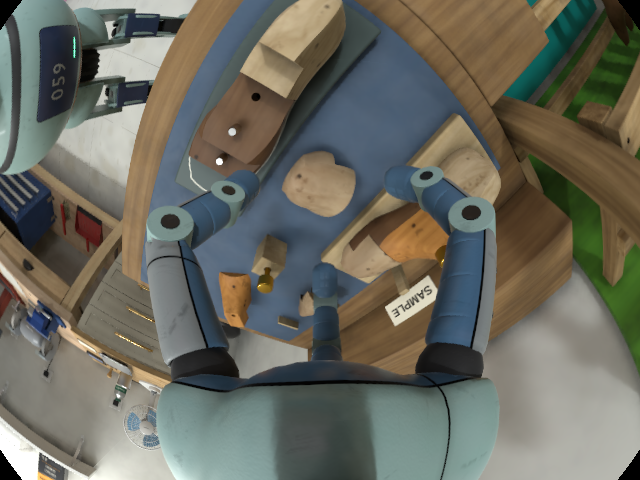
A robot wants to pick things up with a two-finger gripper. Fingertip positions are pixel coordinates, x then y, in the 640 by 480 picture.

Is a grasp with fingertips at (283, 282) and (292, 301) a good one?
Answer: No

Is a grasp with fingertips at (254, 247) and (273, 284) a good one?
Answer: Yes

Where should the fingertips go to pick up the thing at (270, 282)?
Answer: [[250, 263], [285, 269]]

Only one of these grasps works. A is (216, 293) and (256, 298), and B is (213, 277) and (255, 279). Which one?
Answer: A

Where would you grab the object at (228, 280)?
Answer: [[216, 292], [255, 298]]

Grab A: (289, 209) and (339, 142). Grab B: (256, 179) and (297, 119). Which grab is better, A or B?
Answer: A

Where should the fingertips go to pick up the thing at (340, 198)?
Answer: [[282, 156], [352, 207]]

